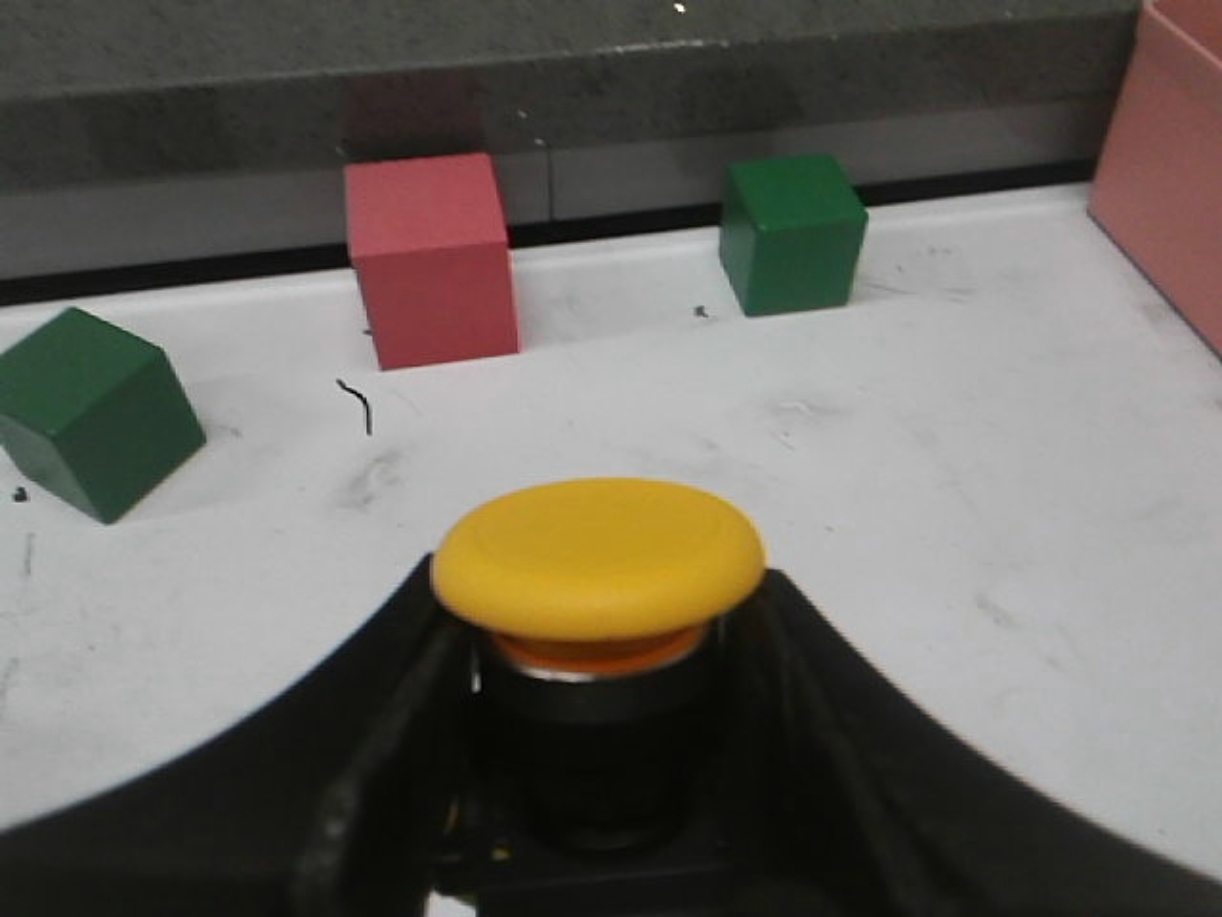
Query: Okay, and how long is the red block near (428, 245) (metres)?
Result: 0.083 m.
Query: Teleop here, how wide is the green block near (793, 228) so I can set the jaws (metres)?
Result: 0.066 m.
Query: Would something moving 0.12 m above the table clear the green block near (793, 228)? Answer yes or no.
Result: Yes.
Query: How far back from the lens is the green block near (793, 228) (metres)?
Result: 0.386 m.
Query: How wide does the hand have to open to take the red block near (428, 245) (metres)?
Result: 0.057 m.
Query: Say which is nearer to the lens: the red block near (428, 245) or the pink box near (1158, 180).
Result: The red block.
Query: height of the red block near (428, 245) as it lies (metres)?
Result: 0.061 m.
